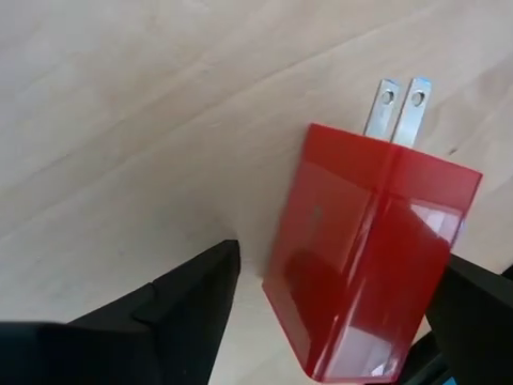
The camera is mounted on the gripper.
The red plug adapter at (x=369, y=251): lateral and vertical shift needed to align the TCP in mm? No need to be exact. Write numbers in words. right seven millimetres and up eighteen millimetres
